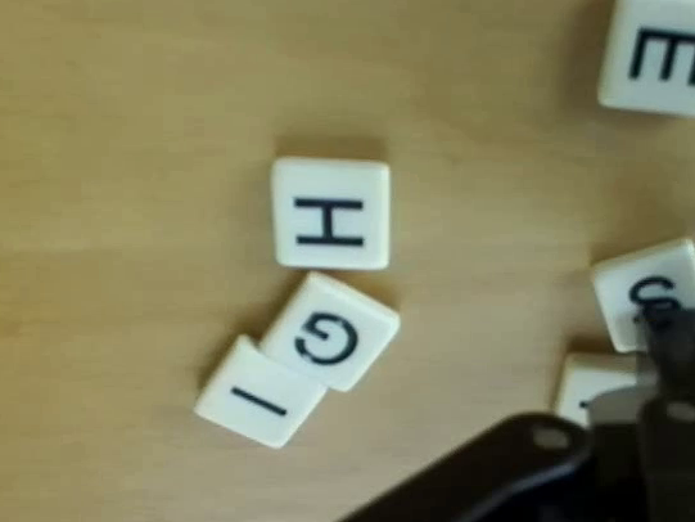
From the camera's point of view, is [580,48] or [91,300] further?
[91,300]

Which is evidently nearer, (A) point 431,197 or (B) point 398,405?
(A) point 431,197

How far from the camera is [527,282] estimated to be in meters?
0.166

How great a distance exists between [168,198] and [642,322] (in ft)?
0.271

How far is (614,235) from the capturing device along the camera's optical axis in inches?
6.30

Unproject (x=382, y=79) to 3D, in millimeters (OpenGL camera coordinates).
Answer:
(6, 29, -149)

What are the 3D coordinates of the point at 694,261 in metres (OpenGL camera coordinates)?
(0.060, 0.000, -0.157)

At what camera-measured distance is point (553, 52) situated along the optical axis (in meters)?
0.144

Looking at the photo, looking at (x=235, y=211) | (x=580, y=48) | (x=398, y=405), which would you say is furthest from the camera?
(x=398, y=405)

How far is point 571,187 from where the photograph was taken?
0.156 meters

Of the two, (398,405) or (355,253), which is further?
(398,405)

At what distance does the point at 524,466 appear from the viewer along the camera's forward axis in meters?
0.112

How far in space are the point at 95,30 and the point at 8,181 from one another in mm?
31

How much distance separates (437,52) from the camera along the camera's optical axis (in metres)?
0.145

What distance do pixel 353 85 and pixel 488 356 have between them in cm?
5.8

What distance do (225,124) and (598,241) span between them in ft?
0.214

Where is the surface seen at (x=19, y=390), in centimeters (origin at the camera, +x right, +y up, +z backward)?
(-5.9, -2.4, -18.8)

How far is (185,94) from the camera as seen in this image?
15.3cm

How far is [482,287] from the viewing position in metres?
0.168

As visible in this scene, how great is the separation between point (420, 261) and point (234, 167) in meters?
0.035

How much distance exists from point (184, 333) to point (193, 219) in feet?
0.080

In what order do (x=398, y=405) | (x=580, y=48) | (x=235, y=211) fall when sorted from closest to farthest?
(x=580, y=48) → (x=235, y=211) → (x=398, y=405)

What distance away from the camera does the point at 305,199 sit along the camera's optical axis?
0.157 m
